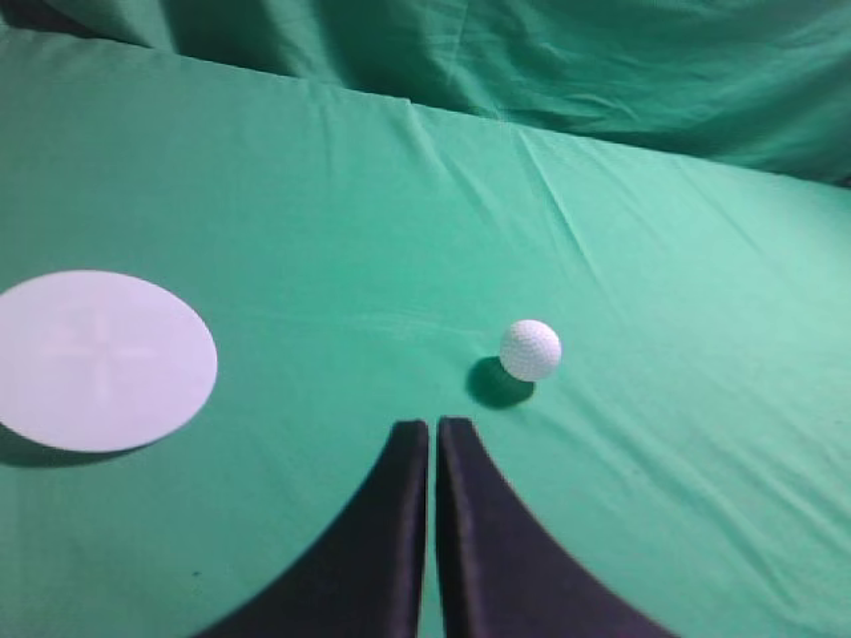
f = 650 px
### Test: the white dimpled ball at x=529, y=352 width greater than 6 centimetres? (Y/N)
N

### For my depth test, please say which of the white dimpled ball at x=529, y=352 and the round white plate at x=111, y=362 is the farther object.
the white dimpled ball

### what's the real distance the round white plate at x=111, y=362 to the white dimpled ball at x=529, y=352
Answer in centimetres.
around 23.7 centimetres

